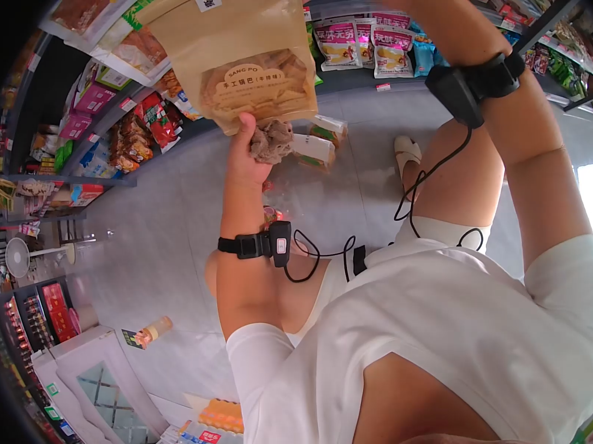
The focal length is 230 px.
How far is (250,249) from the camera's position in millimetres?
329

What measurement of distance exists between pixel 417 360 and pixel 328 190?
0.724 metres

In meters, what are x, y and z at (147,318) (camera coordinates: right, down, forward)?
(-0.903, 0.550, 1.043)

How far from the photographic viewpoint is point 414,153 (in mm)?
713

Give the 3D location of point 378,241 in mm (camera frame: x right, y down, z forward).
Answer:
(288, 68, 763)

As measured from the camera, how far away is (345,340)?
23.9 cm

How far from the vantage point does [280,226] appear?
1.129ft

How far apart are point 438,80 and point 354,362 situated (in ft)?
0.923

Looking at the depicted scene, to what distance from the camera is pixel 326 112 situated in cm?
81.0

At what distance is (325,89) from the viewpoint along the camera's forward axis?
0.731 meters

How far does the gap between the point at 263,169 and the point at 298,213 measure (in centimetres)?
51.7

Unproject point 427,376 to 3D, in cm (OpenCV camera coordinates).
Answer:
(11.3, 13.8, 14.1)

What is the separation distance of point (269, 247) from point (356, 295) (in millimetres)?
151

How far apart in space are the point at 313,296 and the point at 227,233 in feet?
0.693

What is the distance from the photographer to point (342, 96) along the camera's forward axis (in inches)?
29.22

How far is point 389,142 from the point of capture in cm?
83.7

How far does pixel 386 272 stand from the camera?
0.324 m
